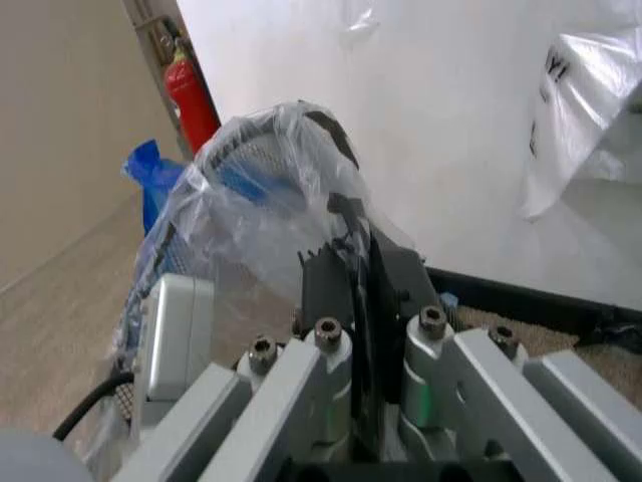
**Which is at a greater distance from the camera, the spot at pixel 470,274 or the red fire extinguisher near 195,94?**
the red fire extinguisher near 195,94

